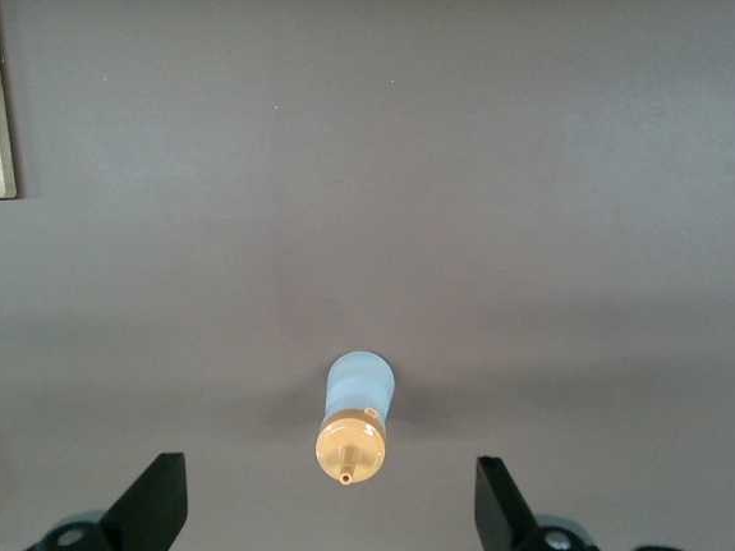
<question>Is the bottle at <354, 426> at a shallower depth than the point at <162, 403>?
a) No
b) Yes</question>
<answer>b</answer>
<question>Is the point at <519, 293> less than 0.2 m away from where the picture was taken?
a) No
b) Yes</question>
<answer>a</answer>
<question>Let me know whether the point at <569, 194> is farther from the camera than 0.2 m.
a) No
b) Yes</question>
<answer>b</answer>
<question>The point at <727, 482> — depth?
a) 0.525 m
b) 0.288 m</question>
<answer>a</answer>
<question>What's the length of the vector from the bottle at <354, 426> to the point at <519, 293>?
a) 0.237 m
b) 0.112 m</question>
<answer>a</answer>
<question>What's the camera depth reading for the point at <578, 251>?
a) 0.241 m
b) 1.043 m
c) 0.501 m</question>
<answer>c</answer>
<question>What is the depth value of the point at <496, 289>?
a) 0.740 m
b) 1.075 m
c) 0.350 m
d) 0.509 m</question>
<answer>d</answer>
